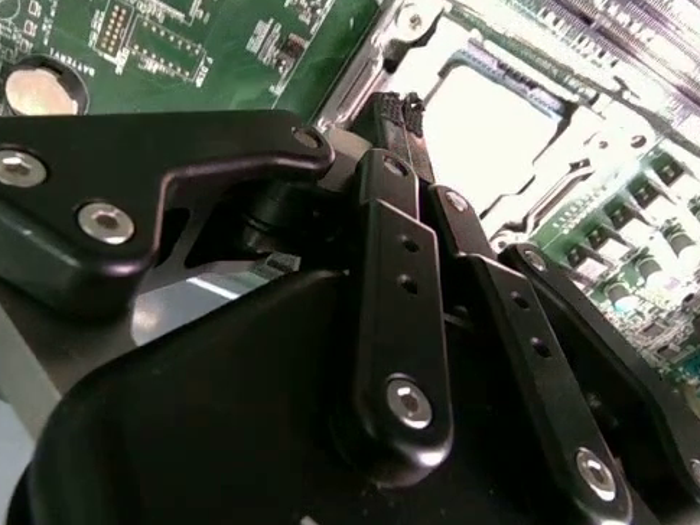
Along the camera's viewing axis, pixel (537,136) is 0.17 metres out.
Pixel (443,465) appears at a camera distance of 0.07 metres.
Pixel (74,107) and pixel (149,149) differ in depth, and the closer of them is pixel (149,149).
